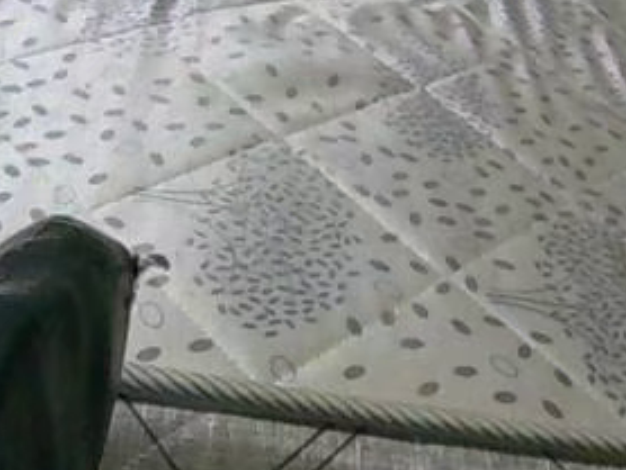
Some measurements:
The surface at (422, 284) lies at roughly 368 millimetres from the camera.
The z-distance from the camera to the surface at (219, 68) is 447 millimetres.
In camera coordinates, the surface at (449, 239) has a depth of 392 millimetres.
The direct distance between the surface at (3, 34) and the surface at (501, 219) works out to 241 millimetres.
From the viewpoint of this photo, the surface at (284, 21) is 498 millimetres away.
